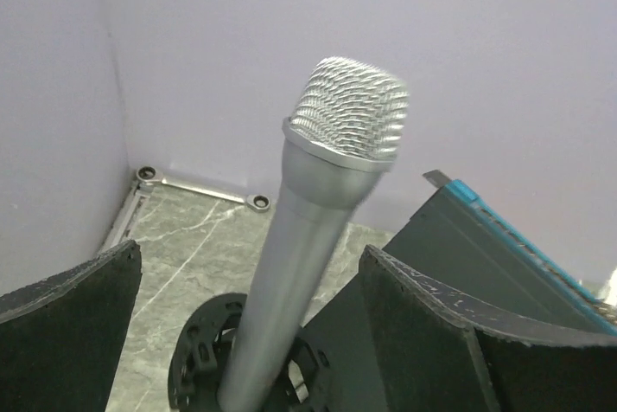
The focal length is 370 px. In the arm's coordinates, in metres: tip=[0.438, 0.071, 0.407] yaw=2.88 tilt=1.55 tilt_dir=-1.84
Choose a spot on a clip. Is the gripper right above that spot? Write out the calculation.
Clip: pixel (198, 364)
Going straight down, the gripper lands at: (228, 333)
Offset right in the picture ~ -0.015 m
Offset up in the picture ~ -0.017 m
Picture right, in the arm's axes = (cos(yaw), sin(yaw)) = (cos(2.88), sin(2.88)) = (-0.966, 0.259)
Picture up, in the arm's axes = (-sin(yaw), cos(yaw)) = (-0.259, -0.966)
Move = offset right * picture right + offset up * picture up = -0.015 * (-0.966, 0.259) + (-0.017) * (-0.259, -0.966) = (0.019, 0.013) m
Goal = tip + move = (0.438, 0.071) + (0.019, 0.013) = (0.457, 0.084) m
Length of the move = sqrt(0.019**2 + 0.013**2) = 0.023 m
Lined up (within 0.02 m)? 0.023 >= 0.02, so no
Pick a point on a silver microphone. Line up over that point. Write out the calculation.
Silver microphone: pixel (306, 230)
Going straight down, the gripper lands at: (228, 333)
Offset right in the picture ~ 0.026 m
Offset up in the picture ~ 0.016 m
Picture right, in the arm's axes = (cos(yaw), sin(yaw)) = (cos(2.88), sin(2.88)) = (-0.966, 0.259)
Picture up, in the arm's axes = (-sin(yaw), cos(yaw)) = (-0.259, -0.966)
Move = offset right * picture right + offset up * picture up = 0.026 * (-0.966, 0.259) + 0.016 * (-0.259, -0.966) = (-0.029, -0.009) m
Goal = tip + move = (0.438, 0.071) + (-0.029, -0.009) = (0.409, 0.062) m
Length of the move = sqrt((-0.029)**2 + (-0.009)**2) = 0.030 m
Already lined up (within 0.02 m)? 0.030 >= 0.02, so no
